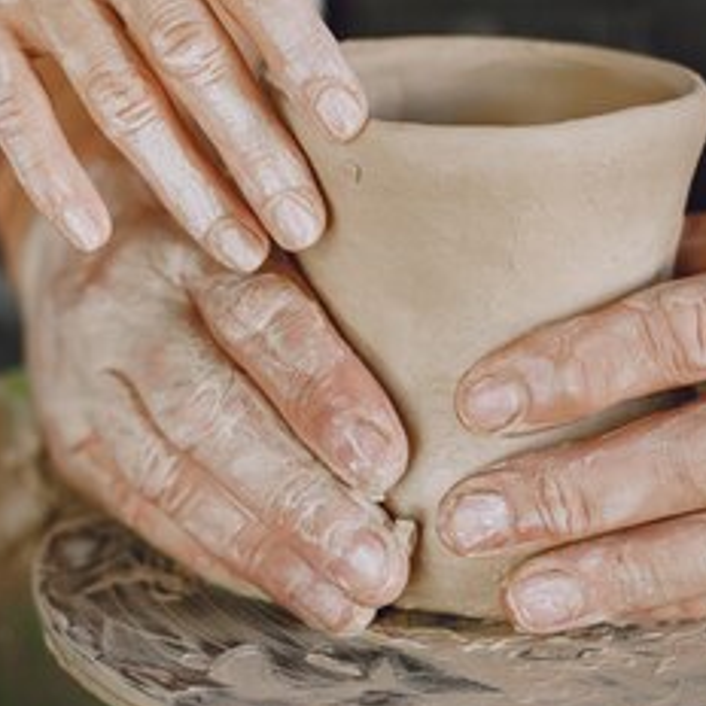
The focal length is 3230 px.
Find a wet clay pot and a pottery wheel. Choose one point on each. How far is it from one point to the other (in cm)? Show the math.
Wet clay pot: at (488, 232), depth ≈ 74.8 cm
Pottery wheel: at (451, 680), depth ≈ 74.6 cm
Gap across the image ≈ 10.4 cm
Depth gap = 74.8 - 74.6 = 0.2 cm
Distance = √(gap across the image² + depth gap²) = √(10.4² + 0.2²) = 10.4 cm
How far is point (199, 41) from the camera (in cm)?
76.4
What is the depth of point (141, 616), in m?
0.78
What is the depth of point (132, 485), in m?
0.80
